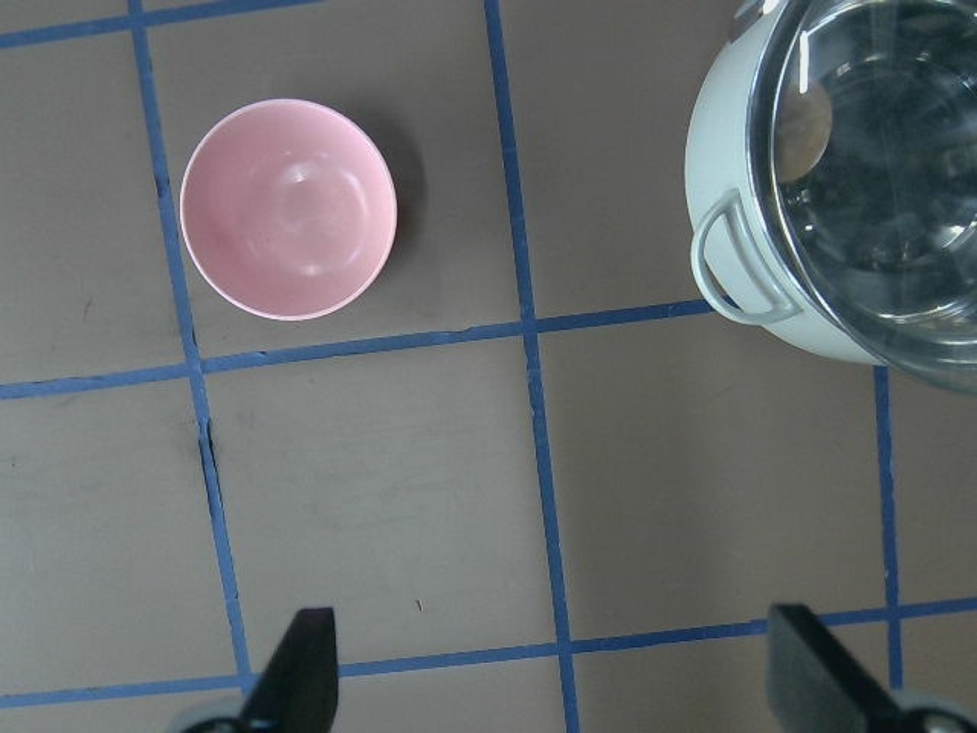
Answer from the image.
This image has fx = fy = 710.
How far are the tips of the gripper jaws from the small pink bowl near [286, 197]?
roughly 39.5 centimeters
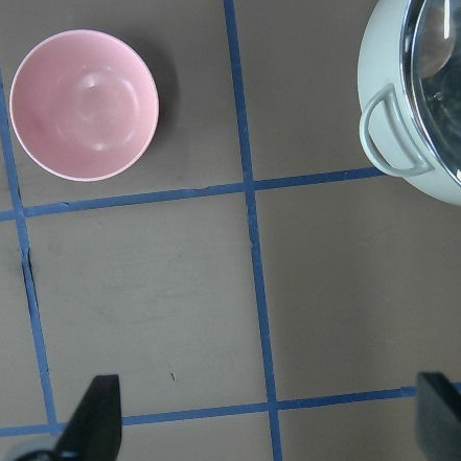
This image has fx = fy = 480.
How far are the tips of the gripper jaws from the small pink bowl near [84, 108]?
roughly 39.1 centimeters
